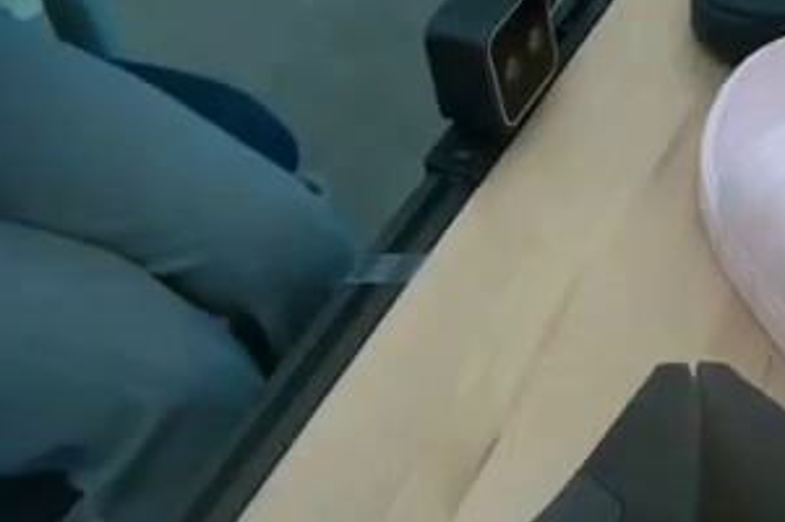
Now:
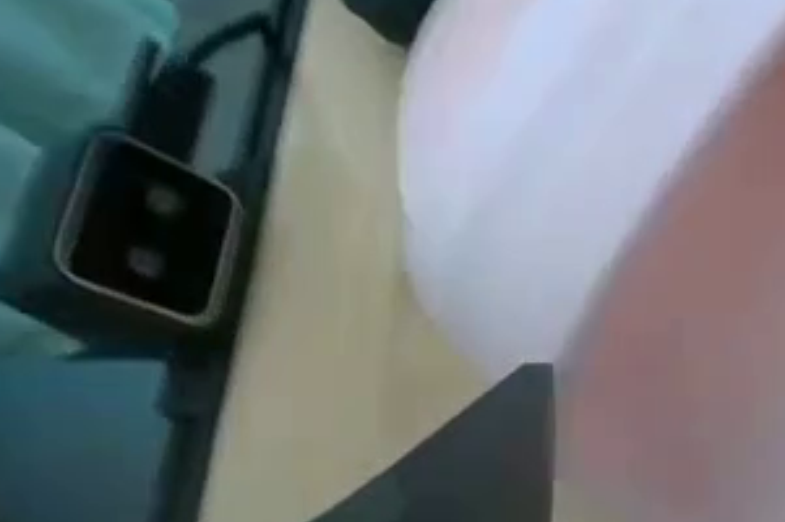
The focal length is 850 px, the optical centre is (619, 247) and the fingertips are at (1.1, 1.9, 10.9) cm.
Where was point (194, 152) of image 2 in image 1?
[548, 18]
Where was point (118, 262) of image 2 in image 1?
[504, 61]
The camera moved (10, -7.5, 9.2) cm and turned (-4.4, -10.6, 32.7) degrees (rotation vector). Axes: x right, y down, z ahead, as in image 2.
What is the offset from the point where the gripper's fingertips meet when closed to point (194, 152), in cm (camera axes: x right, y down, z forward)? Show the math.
Match in image 1: (548, 18)
Lens distortion: small
Without the rotation = (548, 18) rotated by (4.4, 10.6, -32.7) degrees = (565, -15)
Parallax in x = 565 - 194 = 371 px
Pixels from centre = 565 - 619 = -54 px
Depth = (focal length × move right - pixels from centre × move ahead) / parallax = (850 × 10 - (-54) × 9.2) / 371 = (8500 - (-496.8)) / 371 = 8996.8 / 371 = 24.3 cm
Right of the camera = (x - centre x) × depth / focal length = (194 - 619) × 24.3 / 850 = -12.2 cm
Down from the camera = (y - centre y) × depth / focal length = (152 - 247) × 24.3 / 850 = -2.7 cm
From the fingertips = (right, down, depth) - fingertips = (-12.2, -2.7, 24.3) - (1.1, 1.9, 10.9) = (-13.3, -4.6, 13.4) cm
Between the fingers? no
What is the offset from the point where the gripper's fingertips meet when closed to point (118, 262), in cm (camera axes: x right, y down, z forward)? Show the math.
Match in image 1: (504, 61)
Lens distortion: small
Without the rotation = (504, 61) rotated by (4.4, 10.6, -32.7) degrees = (553, 47)
Parallax in x = 553 - 118 = 435 px
Pixels from centre = 553 - 619 = -66 px
Depth = (focal length × move right - pixels from centre × move ahead) / parallax = (850 × 10 - (-66) × 9.2) / 435 = (8500 - (-607.2)) / 435 = 9107.2 / 435 = 20.9 cm
Right of the camera = (x - centre x) × depth / focal length = (118 - 619) × 20.9 / 850 = -12.3 cm
Down from the camera = (y - centre y) × depth / focal length = (262 - 247) × 20.9 / 850 = 0.4 cm
From the fingertips = (right, down, depth) - fingertips = (-12.3, 0.4, 20.9) - (1.1, 1.9, 10.9) = (-13.4, -1.5, 10.0) cm
Between the fingers? no
